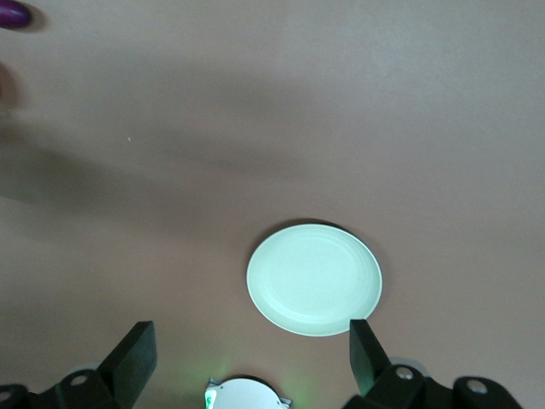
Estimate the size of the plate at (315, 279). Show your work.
Physical size ~ 22.3 cm
Edge pixels: (247, 280), (381, 280)
Size in the image = 381 - 247 = 134 px
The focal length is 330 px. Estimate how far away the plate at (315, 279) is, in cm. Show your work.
Depth = focal length * physical size / size in the image = 330 * 22.3 / 134 = 54.9 cm
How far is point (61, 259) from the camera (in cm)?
63.8
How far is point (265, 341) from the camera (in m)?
0.649
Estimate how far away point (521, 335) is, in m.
0.563
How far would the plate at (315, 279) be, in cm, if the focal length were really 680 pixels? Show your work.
Depth = focal length * physical size / size in the image = 680 * 22.3 / 134 = 113.2 cm
